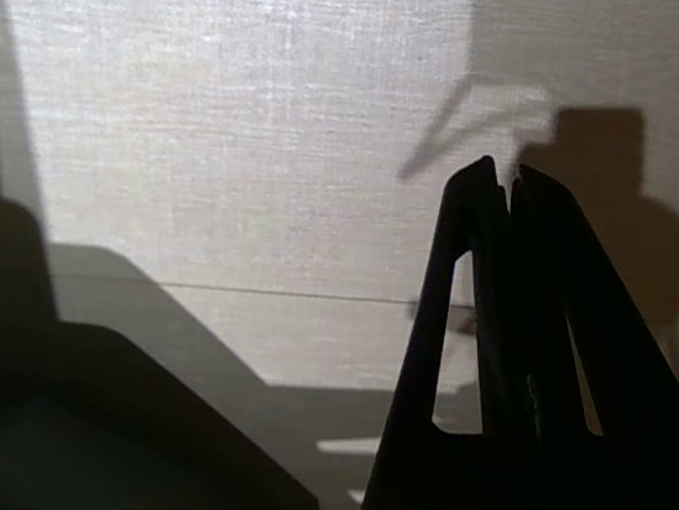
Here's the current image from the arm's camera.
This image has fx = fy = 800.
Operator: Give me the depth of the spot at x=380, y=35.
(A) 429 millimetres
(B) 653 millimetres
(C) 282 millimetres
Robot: (A)
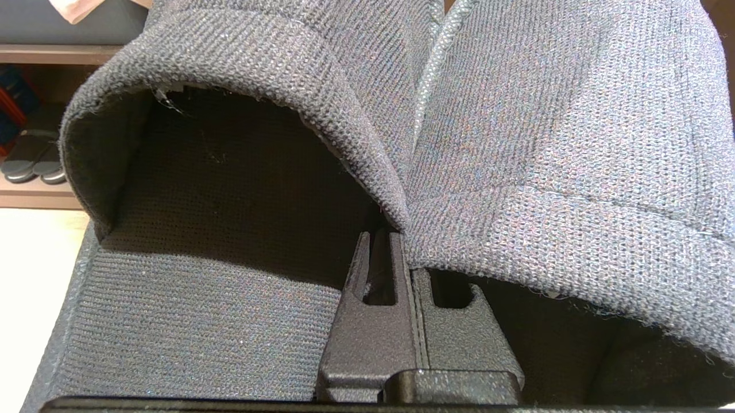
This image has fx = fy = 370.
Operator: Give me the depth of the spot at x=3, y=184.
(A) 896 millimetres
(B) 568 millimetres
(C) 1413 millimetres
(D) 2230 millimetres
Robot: (A)
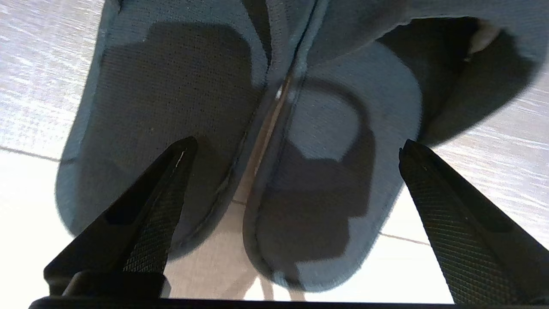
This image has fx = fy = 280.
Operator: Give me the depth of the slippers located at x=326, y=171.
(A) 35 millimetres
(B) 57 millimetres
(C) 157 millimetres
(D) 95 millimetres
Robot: (C)
